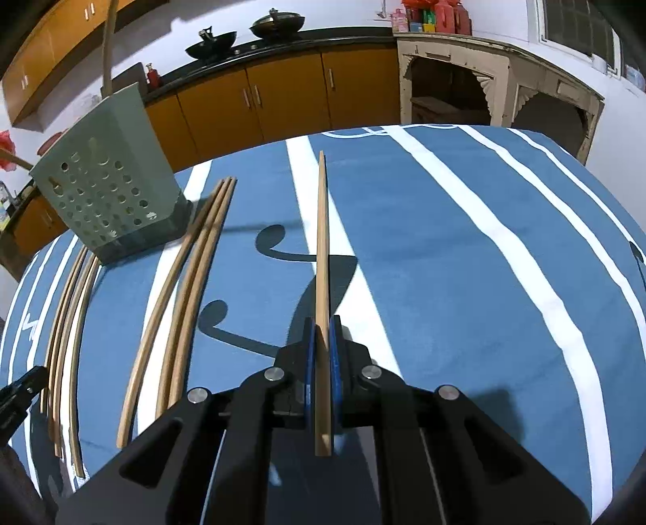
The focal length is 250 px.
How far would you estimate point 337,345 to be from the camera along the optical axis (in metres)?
0.10

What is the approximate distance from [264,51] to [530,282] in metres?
1.32

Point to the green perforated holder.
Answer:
(108, 189)

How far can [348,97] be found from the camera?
1116mm

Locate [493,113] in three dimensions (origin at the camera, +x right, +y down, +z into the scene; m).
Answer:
(0.518, -0.450, 0.517)

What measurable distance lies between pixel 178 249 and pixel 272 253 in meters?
0.09

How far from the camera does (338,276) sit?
0.502ft

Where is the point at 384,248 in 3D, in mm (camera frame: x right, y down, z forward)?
(41, -9, 163)

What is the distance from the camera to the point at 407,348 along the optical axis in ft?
0.39

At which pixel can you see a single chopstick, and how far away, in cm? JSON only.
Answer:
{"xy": [323, 258], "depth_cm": 15.7}

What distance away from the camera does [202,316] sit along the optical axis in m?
0.14

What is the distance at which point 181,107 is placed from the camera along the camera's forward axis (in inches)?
37.25

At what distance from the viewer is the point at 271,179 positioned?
0.24m

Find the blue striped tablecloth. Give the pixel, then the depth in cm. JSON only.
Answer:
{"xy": [464, 250], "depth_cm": 15.3}

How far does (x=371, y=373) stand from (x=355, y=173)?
0.19m

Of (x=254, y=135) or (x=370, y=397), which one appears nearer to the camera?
(x=370, y=397)

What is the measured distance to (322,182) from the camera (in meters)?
0.22

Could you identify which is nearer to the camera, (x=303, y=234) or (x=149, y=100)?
(x=303, y=234)

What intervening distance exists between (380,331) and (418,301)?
0.03 metres

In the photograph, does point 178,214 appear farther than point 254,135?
No
